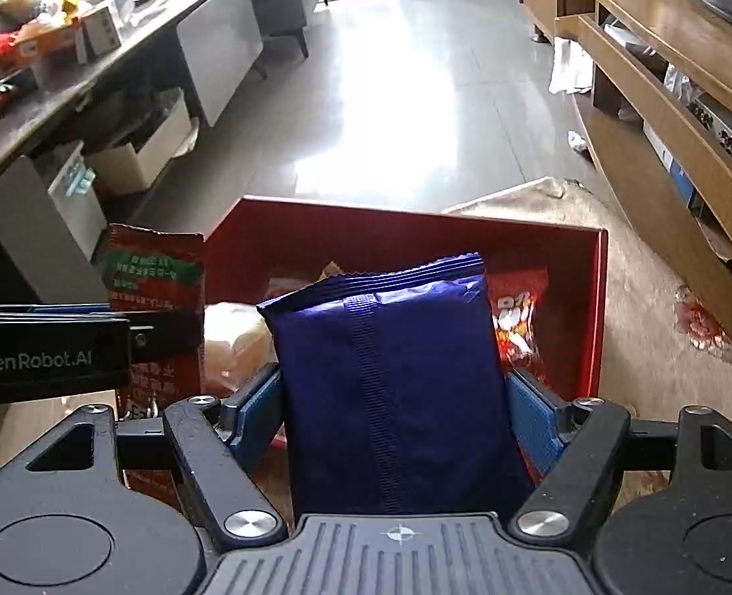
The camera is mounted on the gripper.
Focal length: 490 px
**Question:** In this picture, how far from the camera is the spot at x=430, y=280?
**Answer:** Roughly 14.4 cm

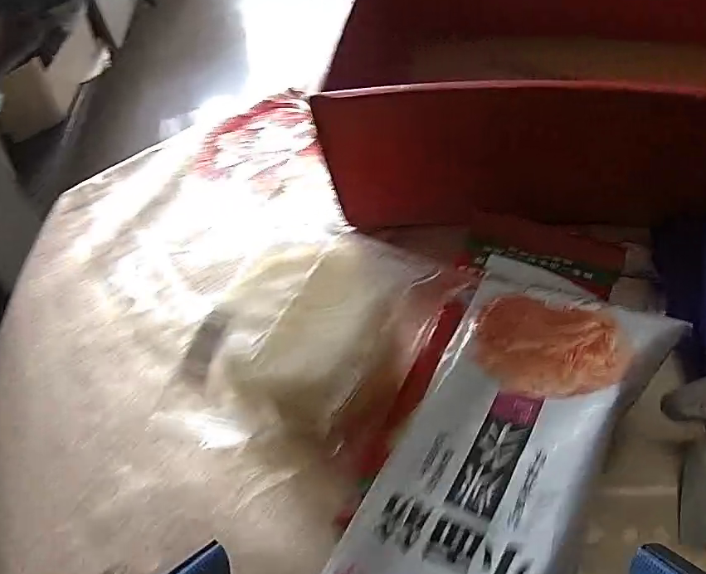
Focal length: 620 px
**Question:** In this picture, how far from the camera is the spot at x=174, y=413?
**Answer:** Roughly 22.1 cm

